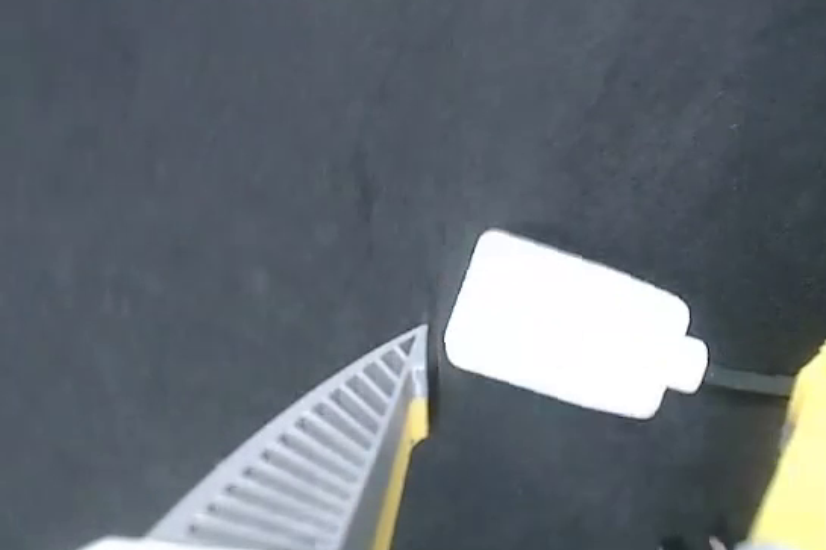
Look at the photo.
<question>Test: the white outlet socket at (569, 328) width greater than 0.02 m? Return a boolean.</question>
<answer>True</answer>
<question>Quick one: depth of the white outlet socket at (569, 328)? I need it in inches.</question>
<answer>6.4 in.</answer>
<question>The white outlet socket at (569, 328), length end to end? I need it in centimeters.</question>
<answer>6.1 cm or so.</answer>
